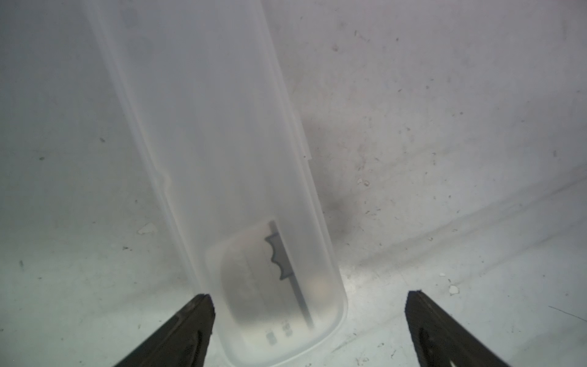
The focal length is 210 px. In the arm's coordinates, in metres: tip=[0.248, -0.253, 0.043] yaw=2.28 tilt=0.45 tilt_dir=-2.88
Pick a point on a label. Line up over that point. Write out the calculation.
Label: at (254, 286)
Going straight down, the gripper lands at: (292, 273)
Offset right in the picture ~ -0.022 m
Offset up in the picture ~ -0.006 m
Picture right, in the arm's axes = (cos(yaw), sin(yaw)) = (cos(2.28), sin(2.28)) = (-0.651, 0.759)
Picture up, in the arm's axes = (-sin(yaw), cos(yaw)) = (-0.759, -0.651)
Move = offset right * picture right + offset up * picture up = -0.022 * (-0.651, 0.759) + (-0.006) * (-0.759, -0.651) = (0.019, -0.013) m
Goal = tip + move = (0.248, -0.253) + (0.019, -0.013) = (0.267, -0.266) m
Length of the move = sqrt(0.019**2 + (-0.013)**2) = 0.023 m
Lined up already (within 0.02 m)? 0.023 >= 0.02, so no
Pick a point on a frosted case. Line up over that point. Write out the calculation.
Frosted case: at (222, 159)
Going straight down, the gripper lands at: (292, 273)
Offset right in the picture ~ -0.037 m
Offset up in the picture ~ 0.061 m
Picture right, in the arm's axes = (cos(yaw), sin(yaw)) = (cos(2.28), sin(2.28)) = (-0.651, 0.759)
Picture up, in the arm's axes = (-sin(yaw), cos(yaw)) = (-0.759, -0.651)
Move = offset right * picture right + offset up * picture up = -0.037 * (-0.651, 0.759) + 0.061 * (-0.759, -0.651) = (-0.022, -0.068) m
Goal = tip + move = (0.248, -0.253) + (-0.022, -0.068) = (0.226, -0.321) m
Length of the move = sqrt((-0.022)**2 + (-0.068)**2) = 0.071 m
Lined up already (within 0.02 m)? 0.071 >= 0.02, so no
